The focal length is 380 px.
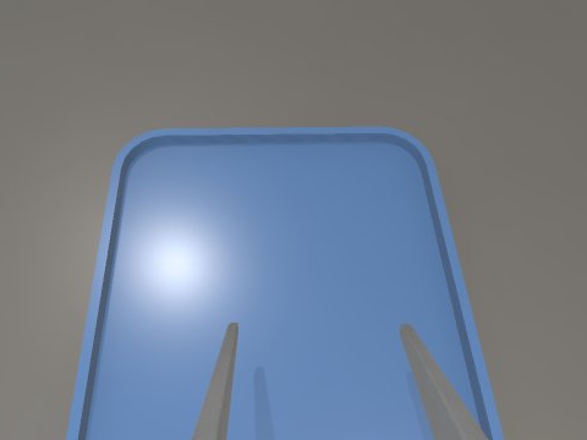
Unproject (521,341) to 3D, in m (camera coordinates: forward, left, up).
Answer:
(0.188, -0.108, -0.058)

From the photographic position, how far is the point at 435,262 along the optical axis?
0.651 ft

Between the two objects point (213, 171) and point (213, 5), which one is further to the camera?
point (213, 5)

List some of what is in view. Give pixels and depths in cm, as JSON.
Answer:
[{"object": "tray", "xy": [291, 284], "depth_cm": 18.7}]

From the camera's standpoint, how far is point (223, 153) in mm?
216

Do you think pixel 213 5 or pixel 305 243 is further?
pixel 213 5

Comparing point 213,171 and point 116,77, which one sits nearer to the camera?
point 213,171

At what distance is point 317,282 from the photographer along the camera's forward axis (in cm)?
18.8

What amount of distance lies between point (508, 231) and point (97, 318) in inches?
8.40

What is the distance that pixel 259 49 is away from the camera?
0.258 m

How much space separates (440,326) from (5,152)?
0.255 m

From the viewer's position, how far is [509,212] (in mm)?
218

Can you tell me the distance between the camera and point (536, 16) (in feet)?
0.957

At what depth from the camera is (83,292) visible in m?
0.179

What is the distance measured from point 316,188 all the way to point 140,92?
0.425 feet

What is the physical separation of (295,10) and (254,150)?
0.425 ft

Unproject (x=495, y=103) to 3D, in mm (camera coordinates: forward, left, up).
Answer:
(252, -129, 75)

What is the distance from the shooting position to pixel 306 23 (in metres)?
0.272
